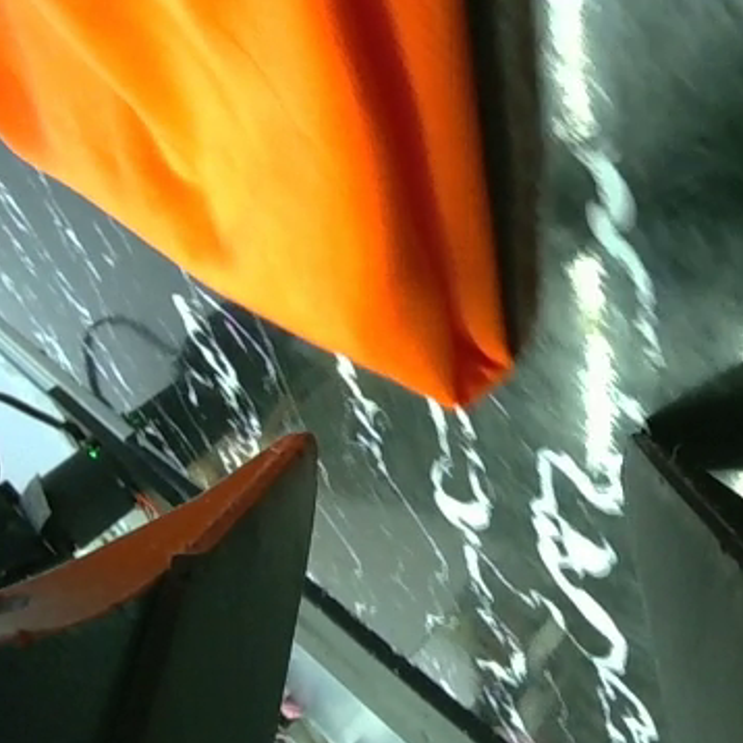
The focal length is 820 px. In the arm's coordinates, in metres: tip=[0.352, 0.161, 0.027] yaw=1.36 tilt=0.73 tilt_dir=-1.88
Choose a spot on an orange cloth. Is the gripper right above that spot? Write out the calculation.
Orange cloth: pixel (208, 30)
Spot straight below the gripper: (540, 384)
Offset right in the picture ~ -0.048 m
Offset up in the picture ~ 0.066 m
Picture right, in the arm's axes = (cos(yaw), sin(yaw)) = (cos(1.36), sin(1.36)) = (0.209, 0.978)
Picture up, in the arm's axes = (-sin(yaw), cos(yaw)) = (-0.978, 0.209)
Move = offset right * picture right + offset up * picture up = -0.048 * (0.209, 0.978) + 0.066 * (-0.978, 0.209) = (-0.075, -0.033) m
New position = tip + move = (0.352, 0.161) + (-0.075, -0.033) = (0.277, 0.128) m
Length of the move = sqrt((-0.075)**2 + (-0.033)**2) = 0.082 m
Lined up (within 0.02 m)? 0.082 >= 0.02, so no
